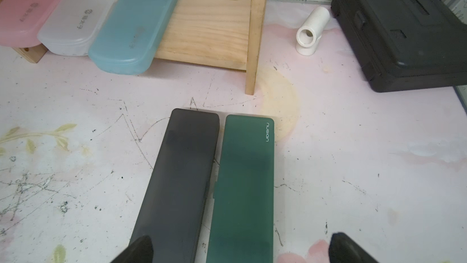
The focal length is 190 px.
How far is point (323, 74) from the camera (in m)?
0.34
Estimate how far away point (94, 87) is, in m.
0.32
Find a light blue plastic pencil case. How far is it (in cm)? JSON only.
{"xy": [124, 48], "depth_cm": 23.7}
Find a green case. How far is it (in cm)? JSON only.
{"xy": [239, 260], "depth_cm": 19.3}
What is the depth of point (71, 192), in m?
0.24
